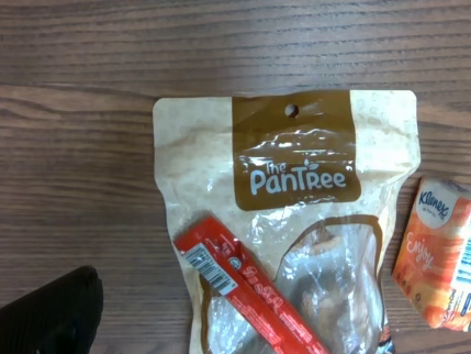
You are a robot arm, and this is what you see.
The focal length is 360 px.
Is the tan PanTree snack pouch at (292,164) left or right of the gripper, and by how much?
Around 0.4 cm to the right.
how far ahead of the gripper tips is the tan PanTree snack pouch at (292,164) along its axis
Approximately 10.8 cm.
